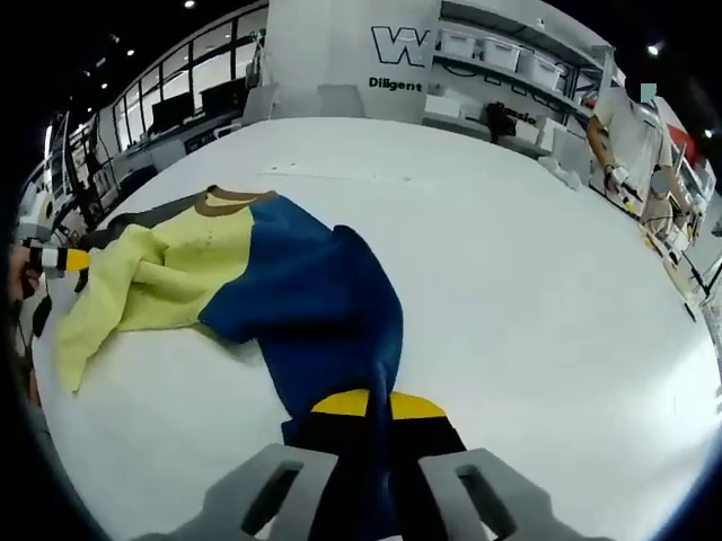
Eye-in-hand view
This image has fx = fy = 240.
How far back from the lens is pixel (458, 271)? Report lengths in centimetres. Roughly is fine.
approx. 21cm

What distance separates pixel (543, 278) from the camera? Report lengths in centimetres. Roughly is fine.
approx. 22cm

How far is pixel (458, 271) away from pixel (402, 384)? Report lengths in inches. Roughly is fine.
approx. 5in

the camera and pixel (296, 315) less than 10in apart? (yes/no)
yes

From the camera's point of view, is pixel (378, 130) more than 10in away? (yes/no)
yes

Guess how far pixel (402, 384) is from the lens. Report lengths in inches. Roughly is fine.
approx. 5in

